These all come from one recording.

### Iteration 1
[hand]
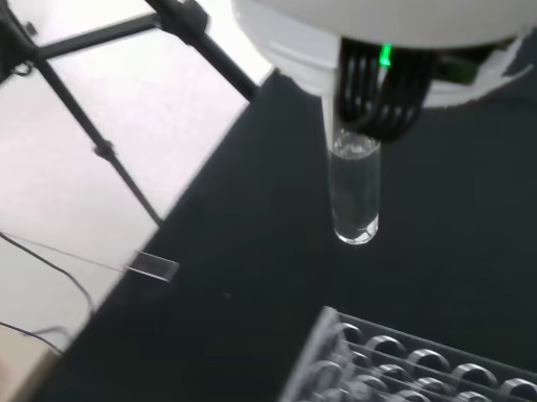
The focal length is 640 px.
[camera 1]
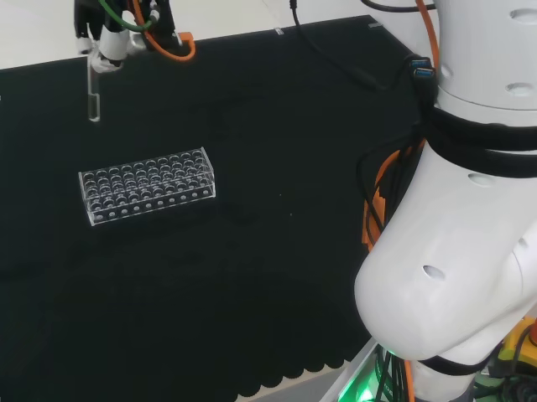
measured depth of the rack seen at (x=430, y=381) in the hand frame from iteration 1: 39.4 cm

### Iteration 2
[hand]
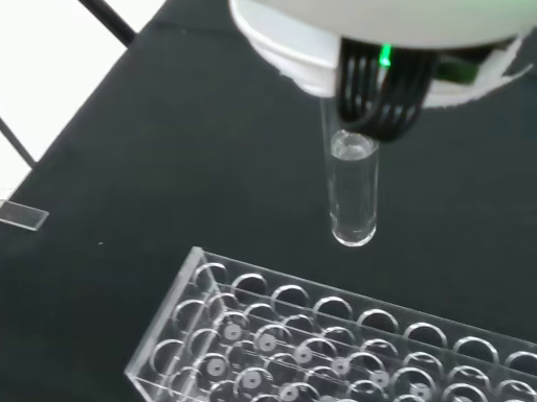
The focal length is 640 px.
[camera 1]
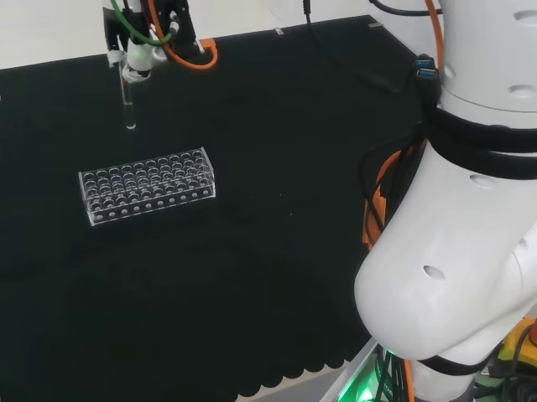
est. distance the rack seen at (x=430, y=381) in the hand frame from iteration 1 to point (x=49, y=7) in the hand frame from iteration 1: 192.2 cm
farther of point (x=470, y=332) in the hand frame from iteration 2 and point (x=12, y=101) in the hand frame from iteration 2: point (x=12, y=101) in the hand frame from iteration 2
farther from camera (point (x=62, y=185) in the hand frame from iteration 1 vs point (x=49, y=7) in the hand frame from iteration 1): point (x=49, y=7) in the hand frame from iteration 1
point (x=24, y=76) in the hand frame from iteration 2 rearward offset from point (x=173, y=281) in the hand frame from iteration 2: 111.7 cm
